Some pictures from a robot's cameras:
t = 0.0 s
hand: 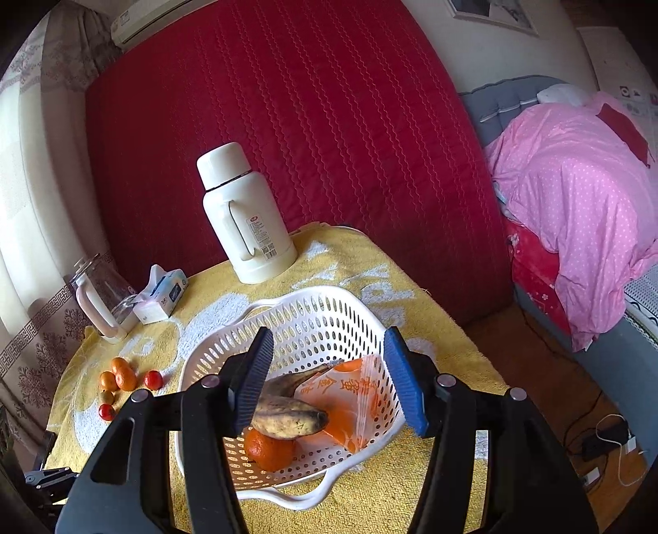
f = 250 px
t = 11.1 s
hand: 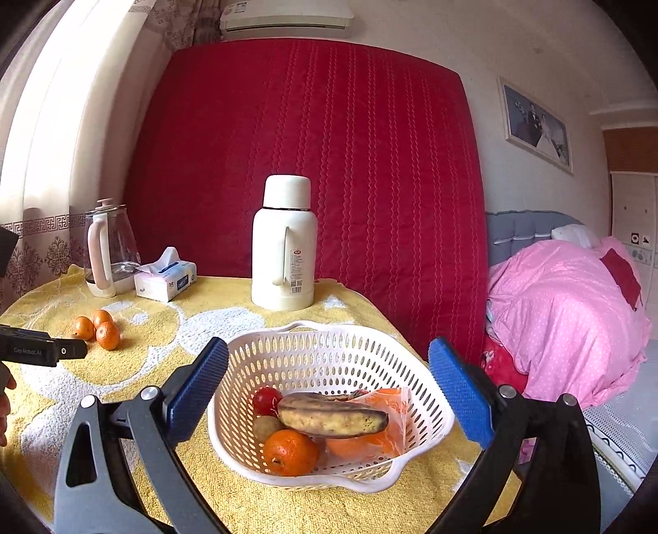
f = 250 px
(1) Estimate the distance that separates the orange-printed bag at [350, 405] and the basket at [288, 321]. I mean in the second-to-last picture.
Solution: around 11.4cm
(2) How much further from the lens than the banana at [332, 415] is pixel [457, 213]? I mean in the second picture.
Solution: around 89.0cm
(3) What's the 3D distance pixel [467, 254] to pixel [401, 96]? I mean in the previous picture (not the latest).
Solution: around 71.1cm
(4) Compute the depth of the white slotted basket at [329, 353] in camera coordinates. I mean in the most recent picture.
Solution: around 25.7cm
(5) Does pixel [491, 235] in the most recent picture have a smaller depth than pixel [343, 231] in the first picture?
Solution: no
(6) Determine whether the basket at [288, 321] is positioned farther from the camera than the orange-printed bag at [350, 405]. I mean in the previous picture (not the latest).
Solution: yes
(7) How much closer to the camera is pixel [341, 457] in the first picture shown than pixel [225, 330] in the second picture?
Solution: 19.9cm
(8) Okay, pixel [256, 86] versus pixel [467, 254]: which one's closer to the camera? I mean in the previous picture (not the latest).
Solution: pixel [256, 86]
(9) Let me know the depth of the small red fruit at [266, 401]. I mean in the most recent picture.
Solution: around 20.3cm
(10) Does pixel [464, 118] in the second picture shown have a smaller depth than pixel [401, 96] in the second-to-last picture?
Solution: no
